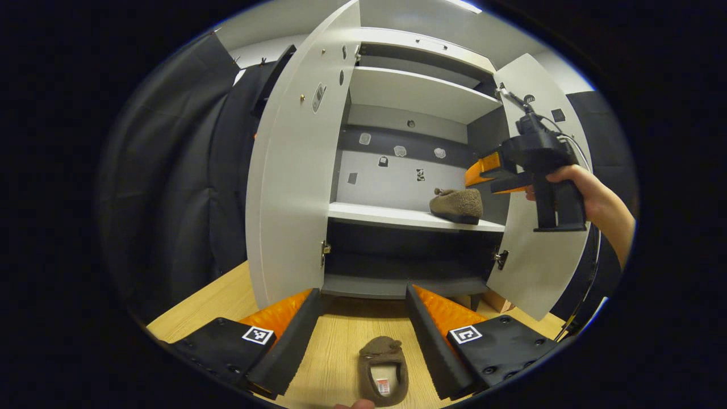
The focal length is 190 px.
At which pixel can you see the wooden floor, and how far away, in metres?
(335, 341), 0.307 metres

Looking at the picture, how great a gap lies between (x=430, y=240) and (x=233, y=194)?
3.457ft

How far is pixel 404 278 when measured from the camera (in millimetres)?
461

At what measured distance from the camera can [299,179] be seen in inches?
8.65

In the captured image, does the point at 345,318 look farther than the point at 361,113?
No

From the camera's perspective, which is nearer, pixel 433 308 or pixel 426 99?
pixel 433 308

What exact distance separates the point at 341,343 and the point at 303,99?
518mm

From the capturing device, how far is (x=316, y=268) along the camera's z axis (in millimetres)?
344

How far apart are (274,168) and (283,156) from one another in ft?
0.073

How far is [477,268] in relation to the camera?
0.490m

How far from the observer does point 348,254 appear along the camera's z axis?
0.615 m

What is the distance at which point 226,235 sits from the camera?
0.823 meters

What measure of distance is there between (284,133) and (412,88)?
22.54 inches

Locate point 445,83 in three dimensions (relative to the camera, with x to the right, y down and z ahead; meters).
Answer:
(0.270, -0.453, 0.414)

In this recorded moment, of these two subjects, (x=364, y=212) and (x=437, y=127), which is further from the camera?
(x=437, y=127)

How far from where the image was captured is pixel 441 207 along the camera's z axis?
472 millimetres

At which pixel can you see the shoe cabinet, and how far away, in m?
[409,91], 0.517 m

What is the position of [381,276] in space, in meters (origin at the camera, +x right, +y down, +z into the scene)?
(0.053, 0.219, 0.467)

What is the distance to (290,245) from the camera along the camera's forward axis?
212 mm
